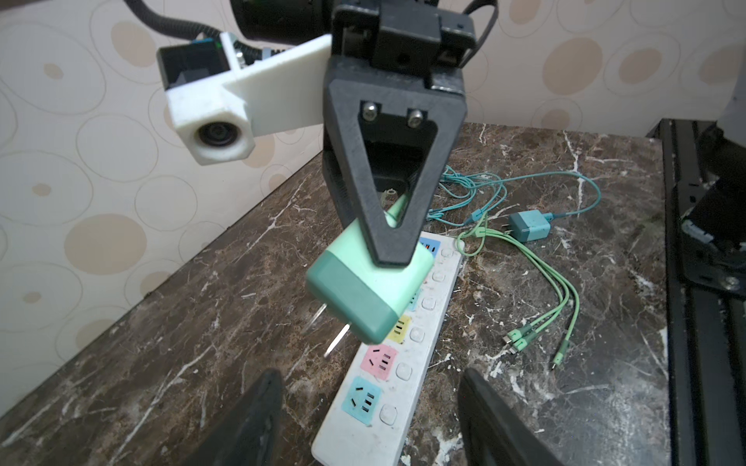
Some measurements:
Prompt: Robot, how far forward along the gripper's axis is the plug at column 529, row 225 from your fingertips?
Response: 11.3 inches

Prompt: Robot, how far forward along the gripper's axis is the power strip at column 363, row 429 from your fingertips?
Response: 3.4 inches

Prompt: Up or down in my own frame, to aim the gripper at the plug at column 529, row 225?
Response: Down

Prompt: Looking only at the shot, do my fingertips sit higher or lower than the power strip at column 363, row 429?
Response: Higher

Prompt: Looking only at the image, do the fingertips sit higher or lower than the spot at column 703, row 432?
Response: Higher

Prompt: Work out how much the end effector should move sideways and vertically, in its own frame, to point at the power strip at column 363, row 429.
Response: 0.2 inches left, 7.5 inches down

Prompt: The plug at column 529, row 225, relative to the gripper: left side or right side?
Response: Right

